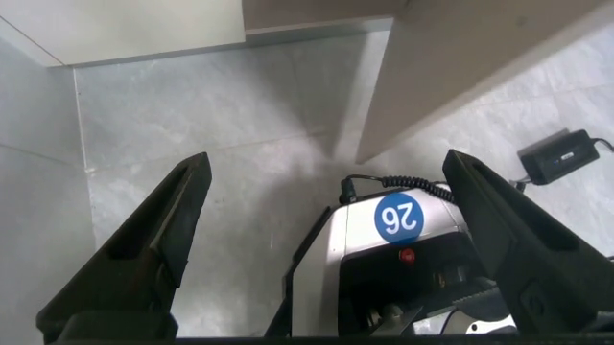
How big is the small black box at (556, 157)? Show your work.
Physical span ≈ 21.4 cm
Opposite edges: (527, 172), (592, 140)
Apparent span = √((592 − 527)² + (172 − 140)²) = 72 px
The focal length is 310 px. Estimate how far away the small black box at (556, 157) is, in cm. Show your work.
Distance from the camera = focal length × physical span ÷ apparent span = 310 × 21.4 ÷ 72 = 92.1 cm
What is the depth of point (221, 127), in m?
0.823
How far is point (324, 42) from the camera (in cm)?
89.7
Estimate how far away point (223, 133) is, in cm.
82.2
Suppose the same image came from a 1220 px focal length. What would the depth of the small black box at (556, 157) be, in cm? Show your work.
Distance from the camera = focal length × physical span ÷ apparent span = 1220 × 21.4 ÷ 72 = 362.6 cm
